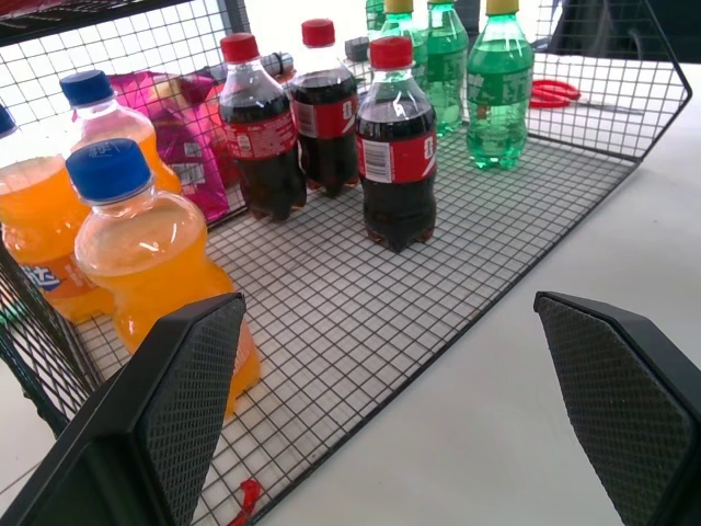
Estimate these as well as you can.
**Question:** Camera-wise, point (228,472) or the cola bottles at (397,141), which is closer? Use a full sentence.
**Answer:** Comparing point (228,472) with the cola bottles at (397,141), the nearer to the camera is point (228,472).

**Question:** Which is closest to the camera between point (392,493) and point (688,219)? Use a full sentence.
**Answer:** From the camera's viewpoint, the closer of point (392,493) and point (688,219) is point (392,493).

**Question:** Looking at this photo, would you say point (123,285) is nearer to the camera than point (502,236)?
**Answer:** Yes

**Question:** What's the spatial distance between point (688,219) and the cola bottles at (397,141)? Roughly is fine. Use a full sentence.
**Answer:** As the crow flies, point (688,219) to the cola bottles at (397,141) is 26 cm.

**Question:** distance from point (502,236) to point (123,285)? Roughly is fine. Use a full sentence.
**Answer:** The distance separating point (502,236) and point (123,285) is roughly 29 cm.

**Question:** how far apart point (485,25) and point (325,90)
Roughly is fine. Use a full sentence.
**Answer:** Point (485,25) and point (325,90) sit about 16 cm from each other.

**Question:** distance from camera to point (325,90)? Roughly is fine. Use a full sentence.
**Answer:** Looking through the camera, point (325,90) is about 37 cm away.

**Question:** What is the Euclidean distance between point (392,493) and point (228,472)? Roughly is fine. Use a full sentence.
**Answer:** Taking depth into account, point (392,493) and point (228,472) are 9 cm apart.

